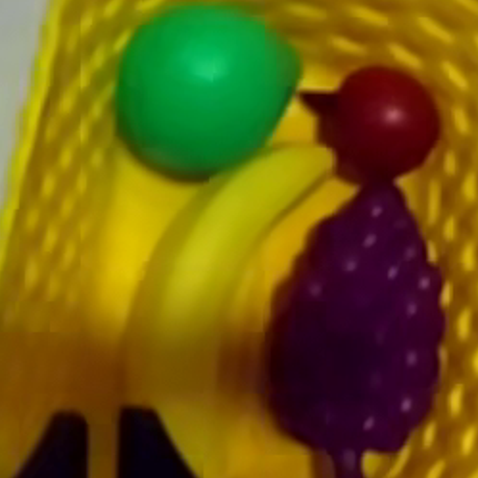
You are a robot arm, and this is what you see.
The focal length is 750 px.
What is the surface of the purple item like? It is covered in small rounded bumps, like a bunch of grapes.
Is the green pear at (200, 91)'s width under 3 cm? no
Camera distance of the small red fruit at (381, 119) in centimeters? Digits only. 26.2
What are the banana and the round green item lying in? They are lying in a yellow basket.
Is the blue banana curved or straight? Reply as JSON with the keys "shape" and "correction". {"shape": "curved", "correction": "The banana is yellow, not blue."}
